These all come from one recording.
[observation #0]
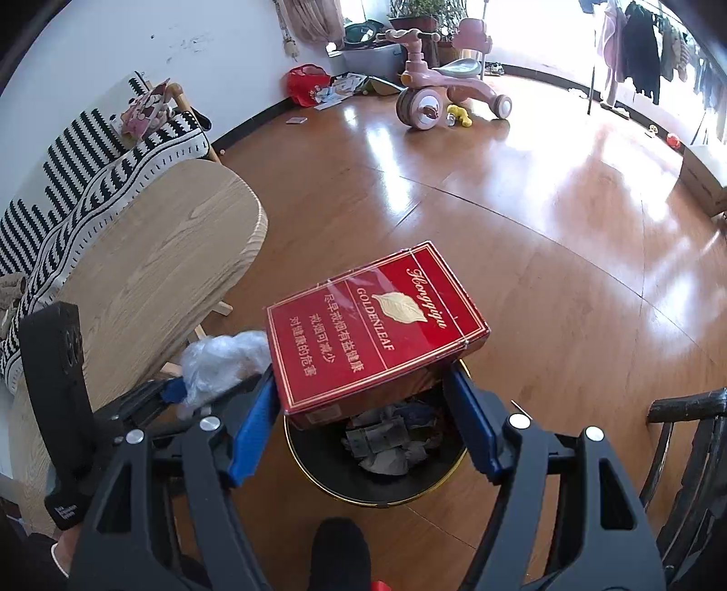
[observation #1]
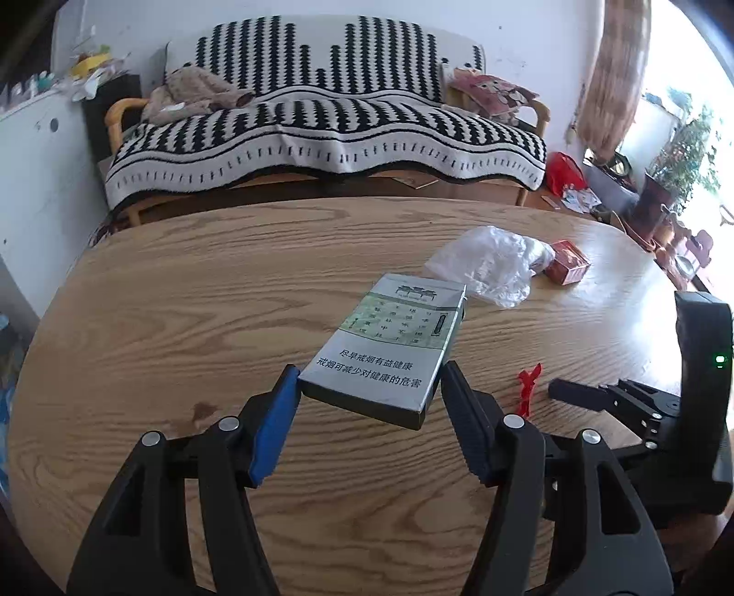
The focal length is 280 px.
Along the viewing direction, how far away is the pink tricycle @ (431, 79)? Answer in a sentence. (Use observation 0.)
It's 0.951 m away.
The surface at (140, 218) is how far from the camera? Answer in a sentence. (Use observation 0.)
It's about 0.363 m away.
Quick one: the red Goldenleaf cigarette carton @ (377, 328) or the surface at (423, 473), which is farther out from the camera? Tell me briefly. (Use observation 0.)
the surface at (423, 473)
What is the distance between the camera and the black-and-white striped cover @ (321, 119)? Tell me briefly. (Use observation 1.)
Looks like 0.681 m.
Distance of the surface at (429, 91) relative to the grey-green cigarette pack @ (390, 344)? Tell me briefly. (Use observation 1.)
approx 1.411 m
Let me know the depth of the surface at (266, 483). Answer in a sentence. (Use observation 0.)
The depth is 0.500 m.
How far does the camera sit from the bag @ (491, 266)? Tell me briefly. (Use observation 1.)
Roughly 0.235 m from the viewpoint.
